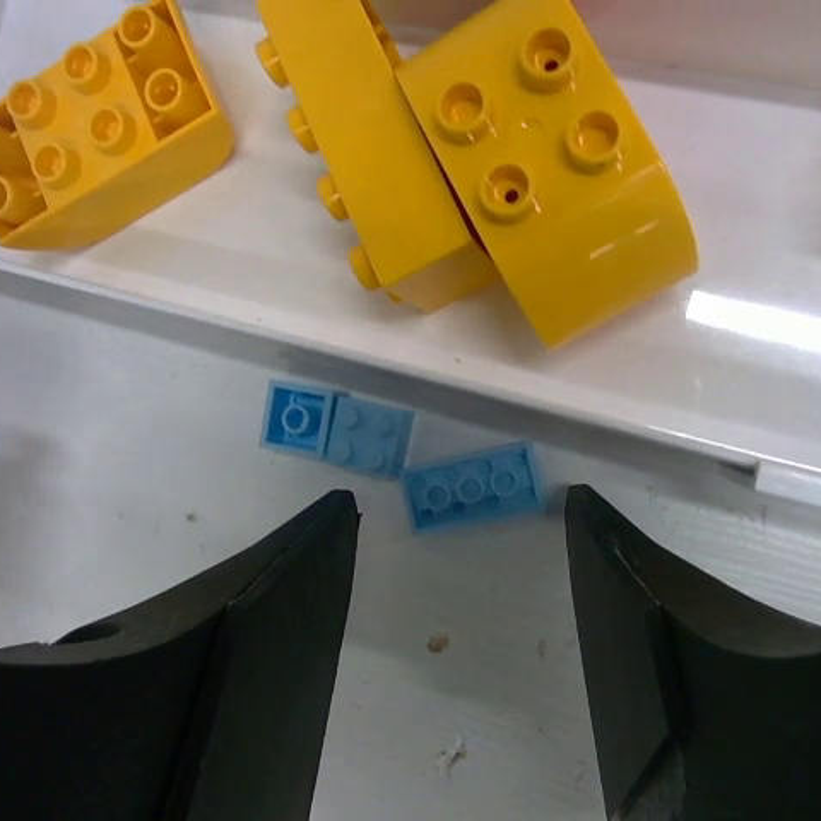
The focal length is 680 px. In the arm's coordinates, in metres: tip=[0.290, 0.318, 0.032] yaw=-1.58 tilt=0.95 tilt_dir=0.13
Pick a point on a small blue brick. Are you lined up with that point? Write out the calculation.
Small blue brick: at (490, 486)
Where the gripper would land if it went straight down: (465, 501)
Gap right in the image: about 0.006 m
Gap up in the image: about 0.004 m
Image right, in the arm's axes = (cos(yaw), sin(yaw)) = (cos(-1.58), sin(-1.58)) = (-0.009, -1.000)
Image up, in the arm's axes = (-sin(yaw), cos(yaw)) = (1.000, -0.009)
Move = gap right * image right + gap up * image up = 0.006 * (-0.009, -1.000) + 0.004 * (1.000, -0.009) = (0.004, -0.006) m
Goal = tip + move = (0.290, 0.318) + (0.004, -0.006) = (0.294, 0.312) m
Length of the move = sqrt(0.004^2 + (-0.006)^2) = 0.007 m
Lined up (within 0.02 m)? 0.007 < 0.02, so yes
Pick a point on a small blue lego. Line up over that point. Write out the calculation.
Small blue lego: at (300, 409)
Where the gripper would land if it went straight down: (465, 501)
Gap right in the image: about -0.037 m
Gap up in the image: about 0.022 m
Image right, in the arm's axes = (cos(yaw), sin(yaw)) = (cos(-1.58), sin(-1.58)) = (-0.009, -1.000)
Image up, in the arm's axes = (-sin(yaw), cos(yaw)) = (1.000, -0.009)
Move = gap right * image right + gap up * image up = -0.037 * (-0.009, -1.000) + 0.022 * (1.000, -0.009) = (0.022, 0.037) m
Goal = tip + move = (0.290, 0.318) + (0.022, 0.037) = (0.312, 0.355) m
Length of the move = sqrt(0.022^2 + 0.037^2) = 0.043 m
Lined up to begin with (within 0.02 m)? 0.043 >= 0.02, so no
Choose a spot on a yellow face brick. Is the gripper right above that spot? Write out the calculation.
Yellow face brick: at (555, 170)
Where the gripper would land if it went straight down: (465, 501)
Gap right in the image: about 0.025 m
Gap up in the image: about 0.057 m
Image right, in the arm's axes = (cos(yaw), sin(yaw)) = (cos(-1.58), sin(-1.58)) = (-0.009, -1.000)
Image up, in the arm's axes = (-sin(yaw), cos(yaw)) = (1.000, -0.009)
Move = gap right * image right + gap up * image up = 0.025 * (-0.009, -1.000) + 0.057 * (1.000, -0.009) = (0.057, -0.026) m
Goal = tip + move = (0.290, 0.318) + (0.057, -0.026) = (0.347, 0.292) m
Length of the move = sqrt(0.057^2 + (-0.026)^2) = 0.063 m
Lined up (within 0.02 m)? 0.063 >= 0.02, so no
